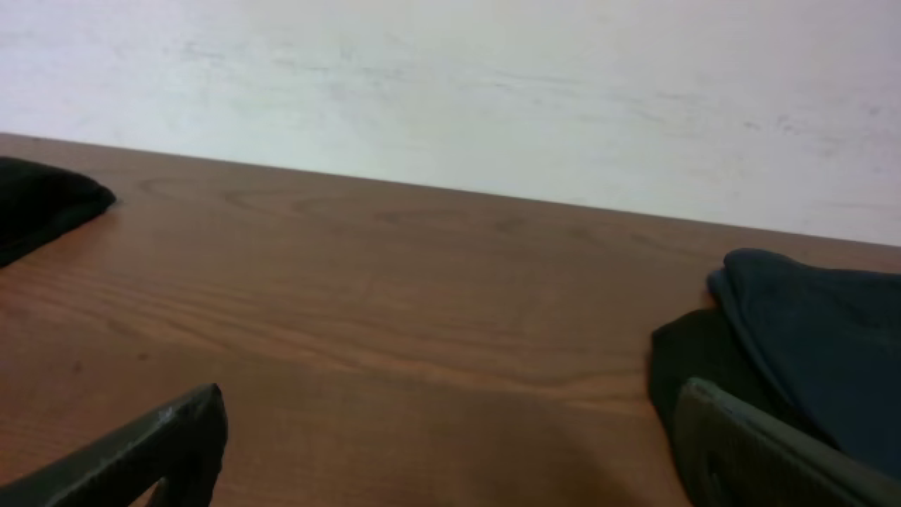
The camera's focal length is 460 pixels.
Relative to the gripper, the navy garment at x=814, y=316 is on the right.
Only counting the approach direction, the navy garment at x=814, y=316 is forward of the fingertip plane by 23.2 centimeters.
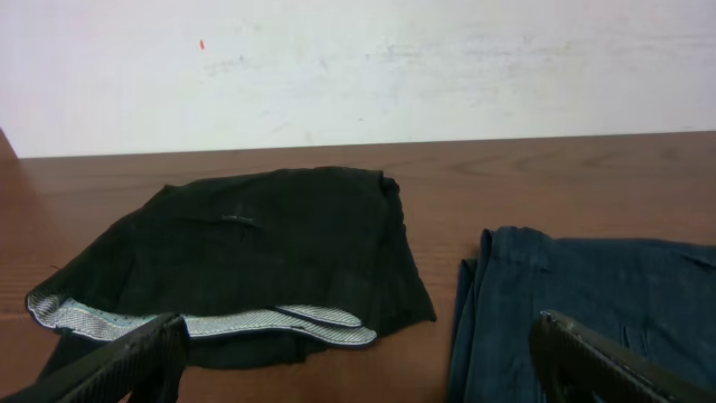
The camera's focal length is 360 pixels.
Relative to the gripper, the navy garment at x=632, y=286 is on the right.
Only counting the approach direction, the navy garment at x=632, y=286 is forward of the fingertip plane by 15.2 centimeters.
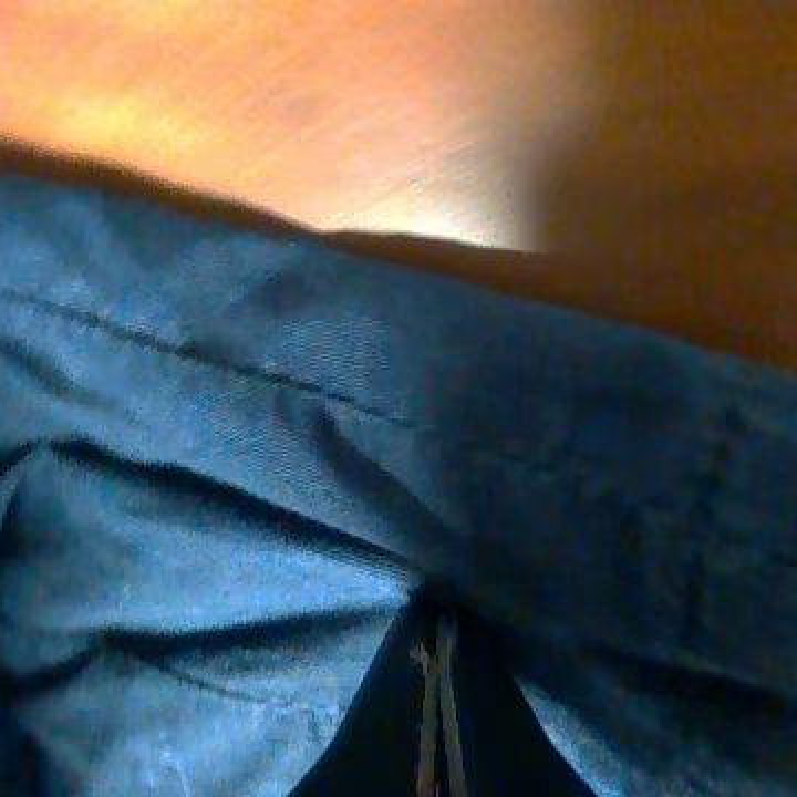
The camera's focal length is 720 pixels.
Relative to the gripper, the navy garment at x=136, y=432 is on the left.
Only counting the approach direction, the navy garment is forward of the fingertip plane by 2.3 centimeters.
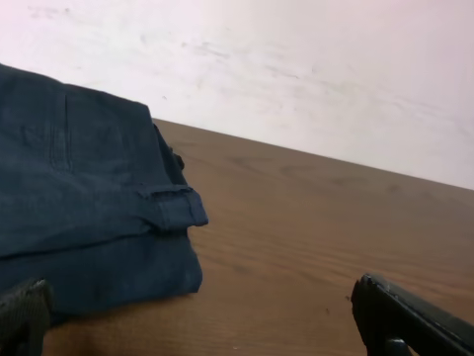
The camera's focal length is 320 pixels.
Relative to the gripper, the navy garment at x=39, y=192 is on the left.
Only counting the approach direction, the navy garment is forward of the fingertip plane by 13.0 centimeters.
